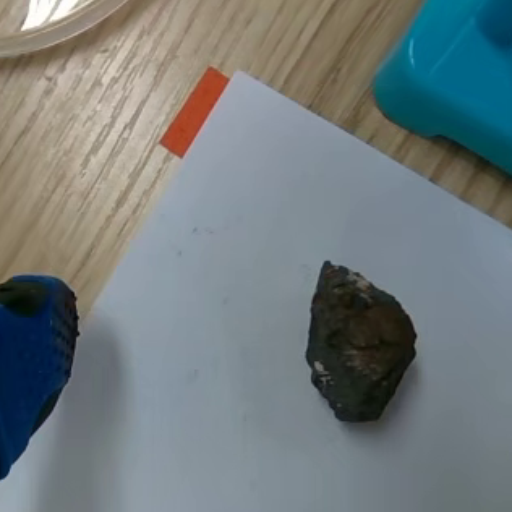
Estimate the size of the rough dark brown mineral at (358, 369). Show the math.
Physical size ≈ 2.5 cm
Edges: (353, 420), (368, 281)
Size in the image = √((368 − 353)² + (420 − 281)²) = 140 px
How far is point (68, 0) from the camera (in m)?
0.130
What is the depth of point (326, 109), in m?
0.127
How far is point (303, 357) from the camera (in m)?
0.123
